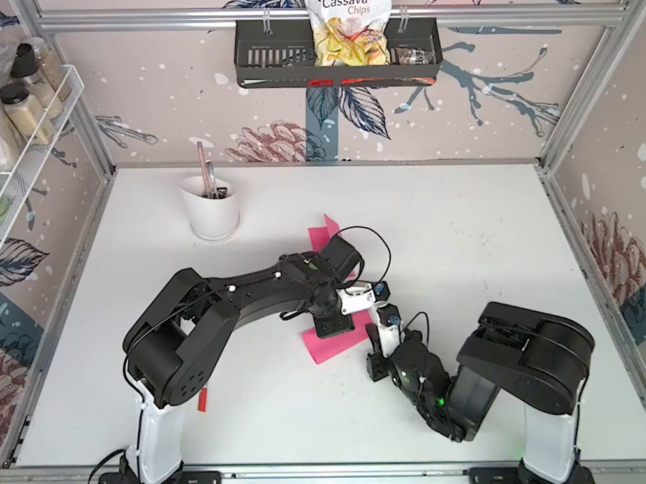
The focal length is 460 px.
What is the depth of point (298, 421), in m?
0.829
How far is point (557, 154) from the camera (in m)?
1.232
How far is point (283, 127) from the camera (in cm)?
120.6
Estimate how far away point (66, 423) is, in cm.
82.2
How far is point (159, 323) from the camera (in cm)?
52.4
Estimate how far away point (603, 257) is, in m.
1.071
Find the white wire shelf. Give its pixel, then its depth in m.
(23, 93), 0.771 m
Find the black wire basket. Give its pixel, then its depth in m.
(265, 49), 0.964 m
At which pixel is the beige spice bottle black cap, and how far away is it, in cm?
(16, 99), 76.1 cm
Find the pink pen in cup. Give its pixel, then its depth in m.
(206, 172), 1.058 m
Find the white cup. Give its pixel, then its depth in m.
(215, 217), 1.037 m
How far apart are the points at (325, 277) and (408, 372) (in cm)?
19.3
